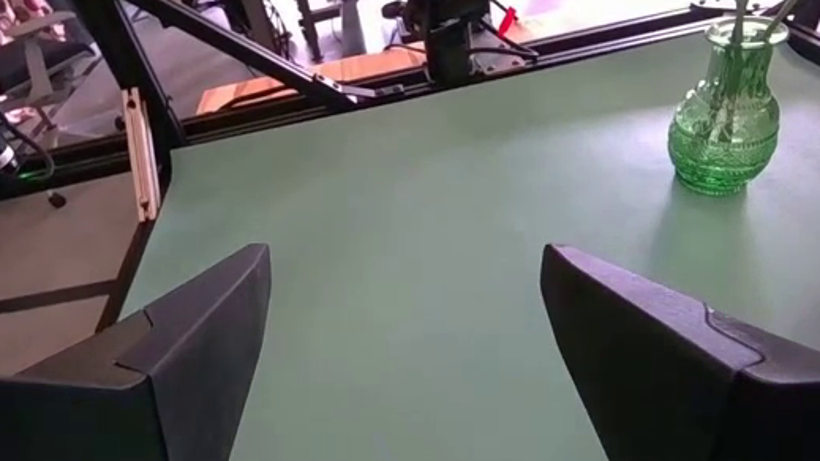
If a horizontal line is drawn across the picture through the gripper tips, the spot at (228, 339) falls below it.
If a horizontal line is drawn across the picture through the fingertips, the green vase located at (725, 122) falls above it.
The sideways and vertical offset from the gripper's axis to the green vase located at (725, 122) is 25.5 cm to the right and 3.6 cm down.
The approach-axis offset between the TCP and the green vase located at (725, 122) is 27.9 cm.
